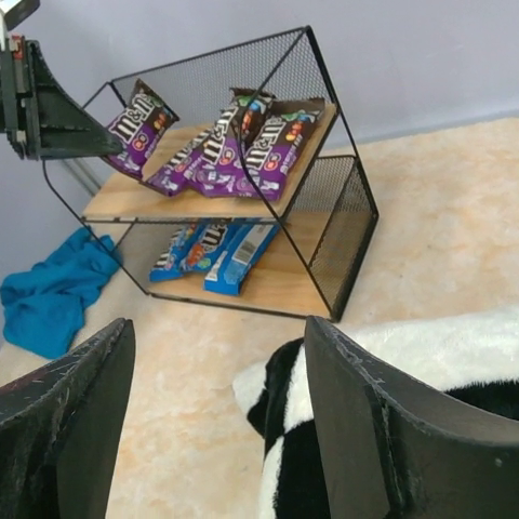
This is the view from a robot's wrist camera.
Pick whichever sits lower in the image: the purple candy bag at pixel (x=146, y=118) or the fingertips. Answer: the fingertips
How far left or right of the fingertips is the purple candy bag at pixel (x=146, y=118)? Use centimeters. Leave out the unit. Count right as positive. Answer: -8.7
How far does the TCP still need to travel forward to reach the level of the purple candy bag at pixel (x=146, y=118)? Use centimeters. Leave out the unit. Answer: 36.6
